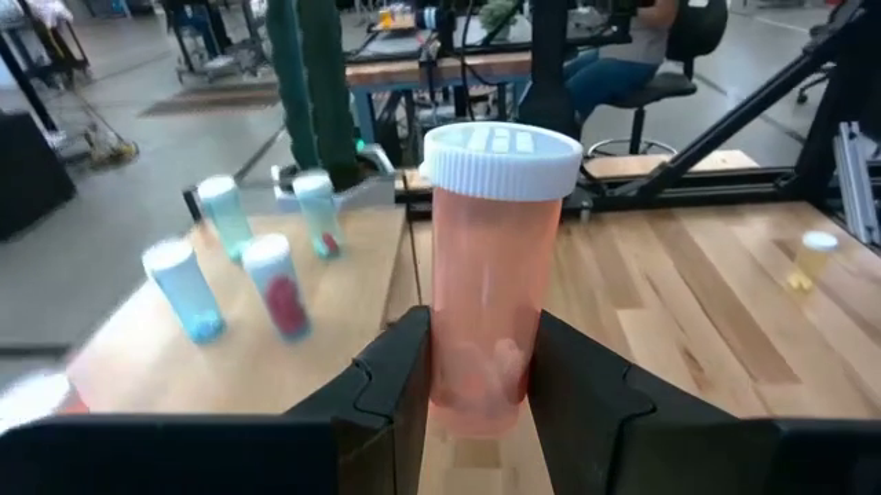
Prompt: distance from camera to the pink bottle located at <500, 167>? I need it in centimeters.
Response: 7.1 cm

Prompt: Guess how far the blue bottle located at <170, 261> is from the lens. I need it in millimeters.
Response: 249 mm

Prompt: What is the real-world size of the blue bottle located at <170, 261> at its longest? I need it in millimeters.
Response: 68 mm

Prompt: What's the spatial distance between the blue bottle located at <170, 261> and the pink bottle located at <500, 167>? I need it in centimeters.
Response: 24.2 cm

